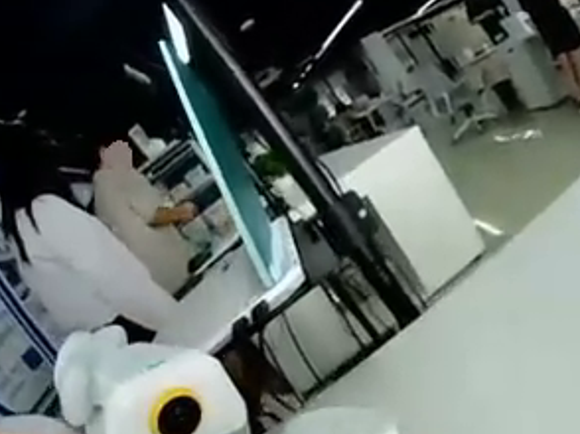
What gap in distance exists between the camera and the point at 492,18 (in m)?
4.455

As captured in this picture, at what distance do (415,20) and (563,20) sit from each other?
2.604 m

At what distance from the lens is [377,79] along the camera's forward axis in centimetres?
508.5

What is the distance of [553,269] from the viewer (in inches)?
14.63

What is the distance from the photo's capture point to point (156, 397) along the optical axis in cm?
15.5

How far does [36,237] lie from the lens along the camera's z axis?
3.089 feet

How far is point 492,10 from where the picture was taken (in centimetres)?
443.4

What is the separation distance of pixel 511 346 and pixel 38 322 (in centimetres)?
259.1

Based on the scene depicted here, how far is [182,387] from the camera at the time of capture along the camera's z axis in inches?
6.36

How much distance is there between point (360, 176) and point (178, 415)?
1627mm

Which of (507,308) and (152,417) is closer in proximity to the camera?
(152,417)

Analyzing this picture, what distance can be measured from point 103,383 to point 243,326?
0.213m

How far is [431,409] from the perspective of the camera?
32.0 cm

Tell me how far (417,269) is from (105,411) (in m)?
1.825

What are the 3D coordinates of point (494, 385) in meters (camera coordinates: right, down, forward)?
(0.168, 0.138, 0.295)

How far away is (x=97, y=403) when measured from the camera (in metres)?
0.160

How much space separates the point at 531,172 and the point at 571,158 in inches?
11.82

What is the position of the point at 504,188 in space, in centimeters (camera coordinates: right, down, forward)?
(141.6, -22.2, 252.8)

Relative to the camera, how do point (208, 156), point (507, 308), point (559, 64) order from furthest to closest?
point (559, 64) > point (507, 308) > point (208, 156)

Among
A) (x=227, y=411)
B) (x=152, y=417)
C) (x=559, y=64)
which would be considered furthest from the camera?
(x=559, y=64)

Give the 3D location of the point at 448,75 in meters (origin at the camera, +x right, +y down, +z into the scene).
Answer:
(1.953, -1.846, 4.827)

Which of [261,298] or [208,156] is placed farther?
[261,298]

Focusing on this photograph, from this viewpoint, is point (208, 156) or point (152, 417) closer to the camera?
point (152, 417)
